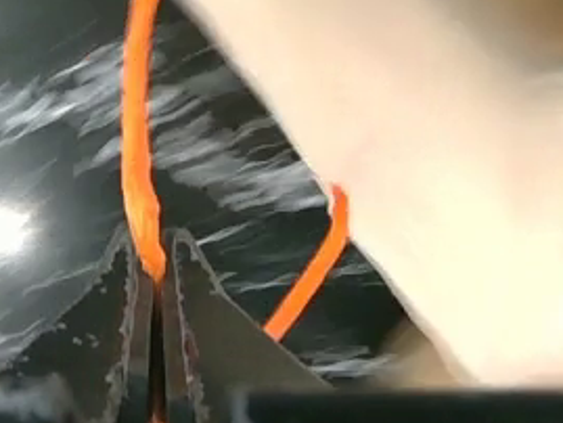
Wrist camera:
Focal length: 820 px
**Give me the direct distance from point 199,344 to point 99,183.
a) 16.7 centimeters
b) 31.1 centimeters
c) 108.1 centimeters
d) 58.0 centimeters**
b

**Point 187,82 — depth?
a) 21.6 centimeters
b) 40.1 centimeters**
b

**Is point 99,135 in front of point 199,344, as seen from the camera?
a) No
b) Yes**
a

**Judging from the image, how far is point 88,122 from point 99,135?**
0.8 centimeters

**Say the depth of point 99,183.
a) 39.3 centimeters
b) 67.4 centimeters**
a

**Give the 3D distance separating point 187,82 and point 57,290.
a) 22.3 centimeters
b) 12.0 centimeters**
b

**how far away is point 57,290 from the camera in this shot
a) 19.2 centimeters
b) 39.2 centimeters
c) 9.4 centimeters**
b

